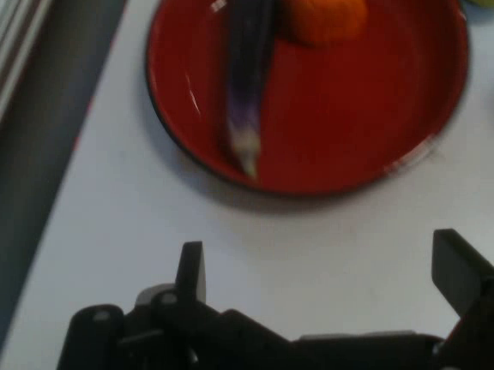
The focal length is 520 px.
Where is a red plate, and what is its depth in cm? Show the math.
Pixel: (353, 109)
Opposite edges: (148, 77), (465, 77)
Apparent size = 465 − 148 = 317 px
True size ≈ 22.9 cm
Depth = focal length × true size ÷ apparent size = 520 × 22.9 ÷ 317 = 37.6 cm
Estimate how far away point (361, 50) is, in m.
0.415
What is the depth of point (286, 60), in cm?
42.1
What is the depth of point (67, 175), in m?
0.417
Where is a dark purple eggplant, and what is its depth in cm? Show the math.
Pixel: (250, 8)
Opposite edges: (228, 66), (269, 68)
Apparent size = √((269 − 228)² + (68 − 66)²) = 41 px
True size ≈ 3.2 cm
Depth = focal length × true size ÷ apparent size = 520 × 3.2 ÷ 41 = 40.6 cm
